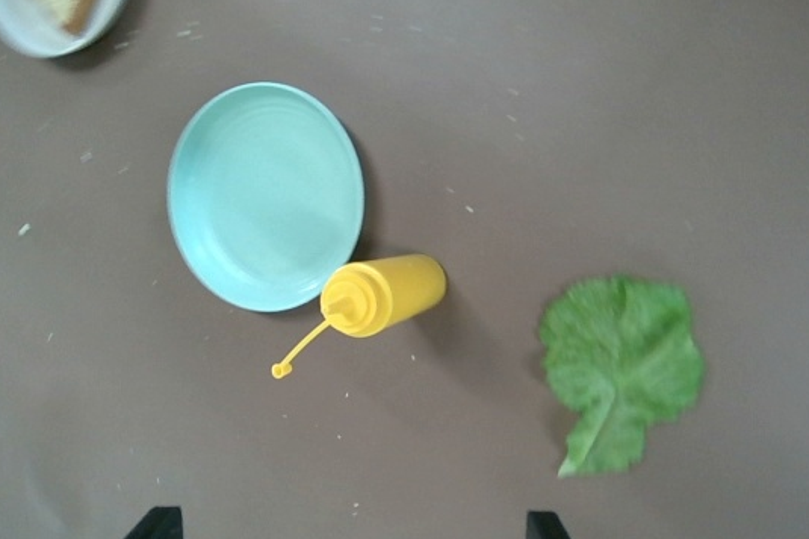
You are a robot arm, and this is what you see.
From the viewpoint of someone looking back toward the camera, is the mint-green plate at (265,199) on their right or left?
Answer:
Right.
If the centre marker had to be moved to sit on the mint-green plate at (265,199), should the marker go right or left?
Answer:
Left.
